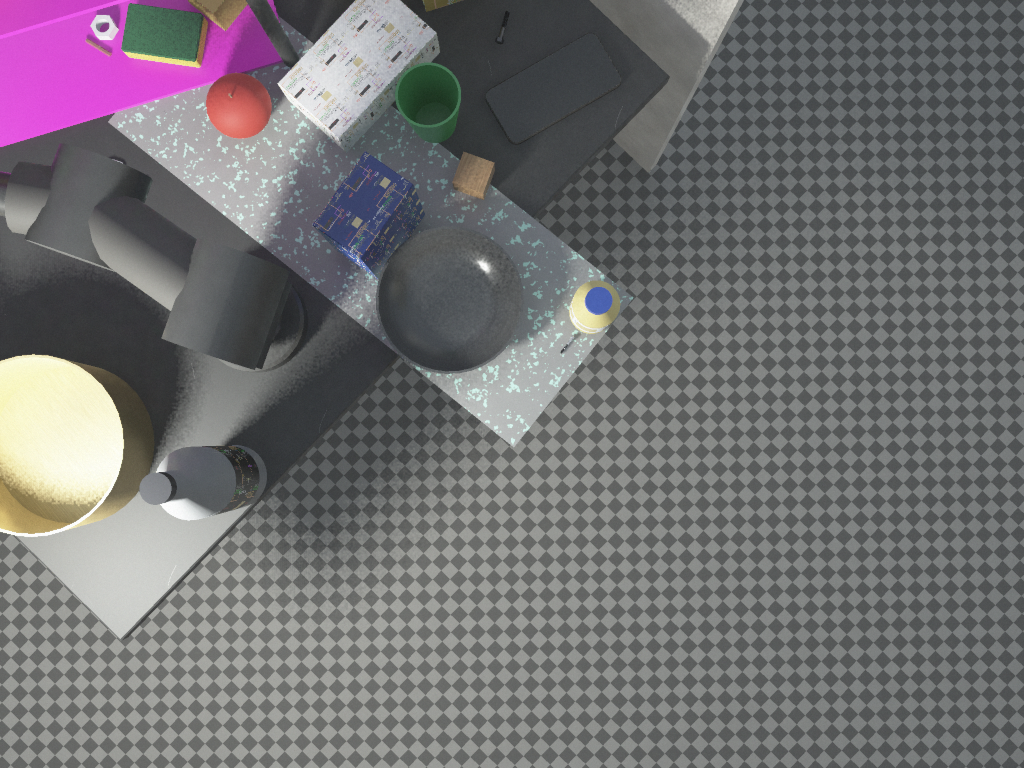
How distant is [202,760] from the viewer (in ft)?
6.618

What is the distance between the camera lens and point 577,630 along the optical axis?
2.028 metres

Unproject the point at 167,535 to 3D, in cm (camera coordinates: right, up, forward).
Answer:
(-41.3, -18.1, 133.6)

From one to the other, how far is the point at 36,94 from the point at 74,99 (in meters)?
0.047

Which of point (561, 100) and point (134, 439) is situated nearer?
point (134, 439)

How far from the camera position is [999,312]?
6.741 ft

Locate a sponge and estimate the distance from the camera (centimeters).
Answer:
[164,35], 132.8 centimeters

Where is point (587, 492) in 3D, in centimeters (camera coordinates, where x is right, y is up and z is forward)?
(13.8, -19.8, 203.9)

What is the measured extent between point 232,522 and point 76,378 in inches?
10.06

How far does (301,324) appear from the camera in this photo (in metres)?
1.315

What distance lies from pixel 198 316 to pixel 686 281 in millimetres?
1201

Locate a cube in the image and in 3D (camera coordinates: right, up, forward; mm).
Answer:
(473, 175), at (-45, 246, 1316)

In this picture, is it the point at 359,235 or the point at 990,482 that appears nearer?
the point at 359,235

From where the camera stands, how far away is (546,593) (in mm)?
2031

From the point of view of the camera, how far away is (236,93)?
4.231ft

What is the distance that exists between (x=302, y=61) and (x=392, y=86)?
0.107 m

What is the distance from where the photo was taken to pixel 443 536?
2.036 meters

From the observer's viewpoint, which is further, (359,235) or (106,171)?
(359,235)

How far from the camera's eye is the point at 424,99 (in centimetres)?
134.0
